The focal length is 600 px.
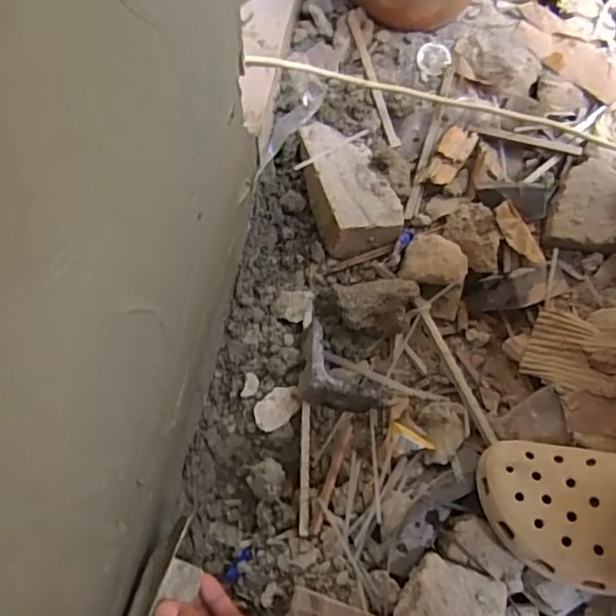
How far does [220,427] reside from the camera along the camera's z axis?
1.947 feet

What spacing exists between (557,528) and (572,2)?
23.16 inches

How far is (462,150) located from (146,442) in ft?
1.459

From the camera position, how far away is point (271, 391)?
59.3cm

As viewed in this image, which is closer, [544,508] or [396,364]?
[544,508]

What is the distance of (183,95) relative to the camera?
0.361 m

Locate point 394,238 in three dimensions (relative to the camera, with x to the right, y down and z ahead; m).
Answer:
(0.088, -0.070, 0.616)

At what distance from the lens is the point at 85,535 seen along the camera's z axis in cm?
33.9

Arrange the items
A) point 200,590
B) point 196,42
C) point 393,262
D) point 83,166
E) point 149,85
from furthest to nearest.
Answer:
1. point 393,262
2. point 200,590
3. point 196,42
4. point 149,85
5. point 83,166

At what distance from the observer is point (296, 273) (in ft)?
2.076

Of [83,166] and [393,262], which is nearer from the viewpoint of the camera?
[83,166]

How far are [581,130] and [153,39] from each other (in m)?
0.516

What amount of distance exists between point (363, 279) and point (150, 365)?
27.9cm

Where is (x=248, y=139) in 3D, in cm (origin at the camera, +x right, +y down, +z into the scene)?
(-5.6, -16.0, 58.1)

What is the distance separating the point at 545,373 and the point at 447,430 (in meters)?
0.106

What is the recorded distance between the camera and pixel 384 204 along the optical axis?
0.607 m

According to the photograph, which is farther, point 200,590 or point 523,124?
point 523,124

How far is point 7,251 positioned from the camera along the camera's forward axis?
8.02 inches

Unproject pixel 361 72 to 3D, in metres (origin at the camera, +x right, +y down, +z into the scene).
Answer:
(0.062, -0.269, 0.697)

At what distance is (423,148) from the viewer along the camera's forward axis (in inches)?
26.09

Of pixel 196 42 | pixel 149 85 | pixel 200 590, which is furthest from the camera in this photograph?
pixel 200 590

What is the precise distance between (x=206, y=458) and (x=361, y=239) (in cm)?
26.5

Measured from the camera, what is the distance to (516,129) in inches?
25.61
